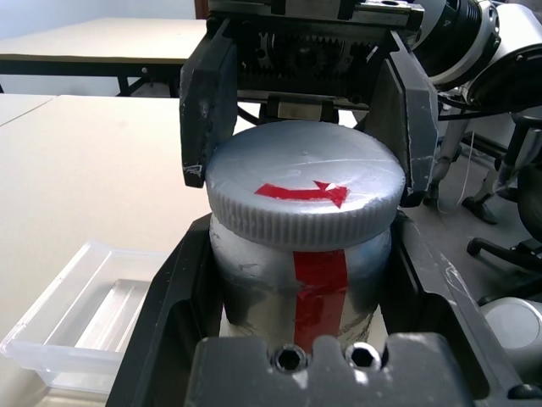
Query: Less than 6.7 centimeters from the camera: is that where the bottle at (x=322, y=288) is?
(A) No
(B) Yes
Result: A
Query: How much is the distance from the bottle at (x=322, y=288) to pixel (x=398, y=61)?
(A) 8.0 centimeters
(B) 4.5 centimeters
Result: A
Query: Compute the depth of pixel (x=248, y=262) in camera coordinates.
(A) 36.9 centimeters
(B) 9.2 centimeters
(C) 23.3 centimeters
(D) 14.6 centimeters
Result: B
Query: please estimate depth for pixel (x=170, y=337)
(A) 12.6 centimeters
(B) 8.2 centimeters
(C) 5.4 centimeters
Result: B
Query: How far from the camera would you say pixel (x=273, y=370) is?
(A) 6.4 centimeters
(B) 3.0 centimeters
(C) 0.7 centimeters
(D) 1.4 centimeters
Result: A
